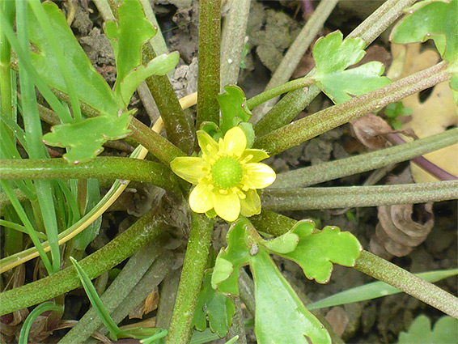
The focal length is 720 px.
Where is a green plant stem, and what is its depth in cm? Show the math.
Location: (349, 109)
Endpoints: (254, 146), (448, 72)
Size in pixels = sqrt((448 - 254)^2 + (146 - 72)^2) = 208 px
Actual size ≈ 2.1 cm
Depth = focal length * actual size / size in pixels = 720 * 2.1 / 208 = 7.3 cm
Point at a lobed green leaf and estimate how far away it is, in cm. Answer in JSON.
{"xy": [87, 136], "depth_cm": 6.7}
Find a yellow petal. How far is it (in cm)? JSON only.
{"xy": [190, 168], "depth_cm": 7.3}
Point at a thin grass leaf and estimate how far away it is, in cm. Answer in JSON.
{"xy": [96, 300], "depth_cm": 7.4}
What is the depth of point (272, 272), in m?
0.071
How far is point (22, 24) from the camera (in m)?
0.064
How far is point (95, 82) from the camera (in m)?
0.070
